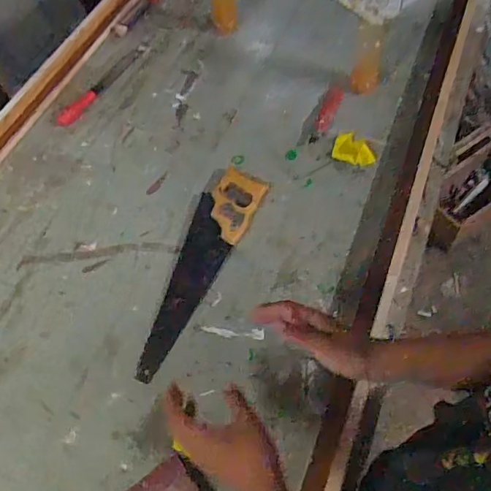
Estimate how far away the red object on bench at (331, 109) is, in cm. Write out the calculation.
Endpoints: (339, 86), (317, 131)
Real span ≈ 10.4 cm
Span in the image = √((339 − 317)² + (131 − 86)²) = 50 px
Focal length ≈ 480 px
Depth = focal length × real span ÷ span in the image = 480 × 10.4 ÷ 50 = 99.8 cm
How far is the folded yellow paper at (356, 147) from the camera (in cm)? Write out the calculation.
Endpoints: (330, 155), (375, 155)
Real span ≈ 8.8 cm
Span in the image = 375 − 330 = 45 px
Depth = focal length × real span ÷ span in the image = 480 × 8.8 ÷ 45 = 93.9 cm
